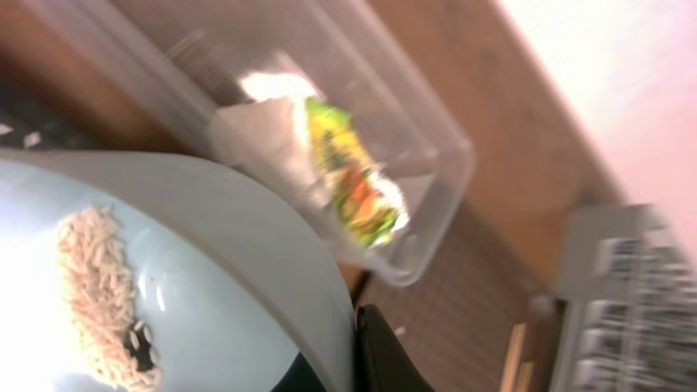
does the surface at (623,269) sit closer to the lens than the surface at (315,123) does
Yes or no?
No.
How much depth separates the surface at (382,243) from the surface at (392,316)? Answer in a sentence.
The surface at (392,316) is farther by 85 mm.
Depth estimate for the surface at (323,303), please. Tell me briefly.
Estimated at 82 mm.
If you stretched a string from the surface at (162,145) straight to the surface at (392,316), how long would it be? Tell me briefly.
Roughly 249 mm in a straight line.
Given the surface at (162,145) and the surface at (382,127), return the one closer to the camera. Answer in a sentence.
I'd say the surface at (162,145).
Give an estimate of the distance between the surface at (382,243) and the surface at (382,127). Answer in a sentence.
My estimate is 109 mm.
